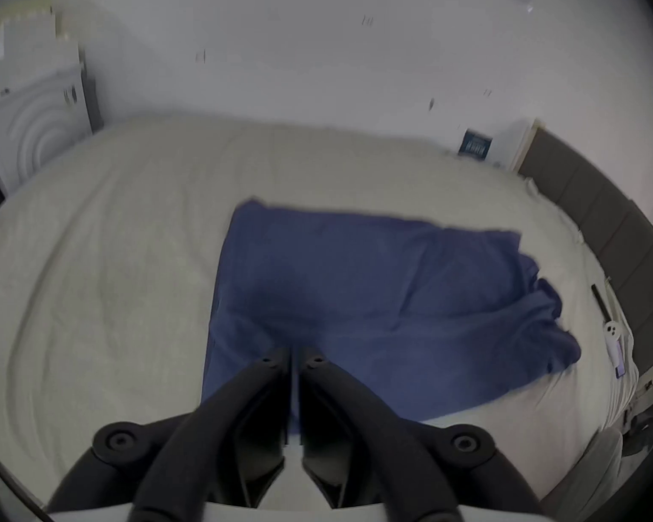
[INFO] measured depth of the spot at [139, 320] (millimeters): 229
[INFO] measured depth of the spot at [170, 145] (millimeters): 530
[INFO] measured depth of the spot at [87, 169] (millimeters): 389
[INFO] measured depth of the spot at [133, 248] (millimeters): 289
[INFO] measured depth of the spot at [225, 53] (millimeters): 641
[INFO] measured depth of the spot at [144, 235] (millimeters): 311
